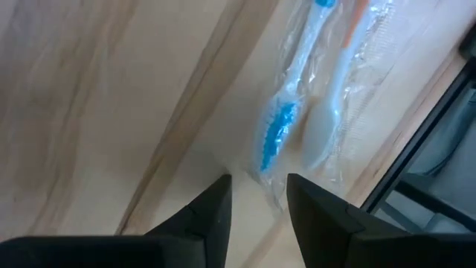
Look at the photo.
How far must the jaws travel forward to reach the level of the toothbrush at (324, 118), in cm? Roughly is fine. Tell me briefly.
Estimated 1 cm.
Say whether I should move up or down, in my camera's view, to point at the toothbrush at (324, 118). Tell me briefly.
Go up to aim at the toothbrush at (324, 118).
Before grasping the toothbrush at (324, 118), should you move the gripper right?
Yes.
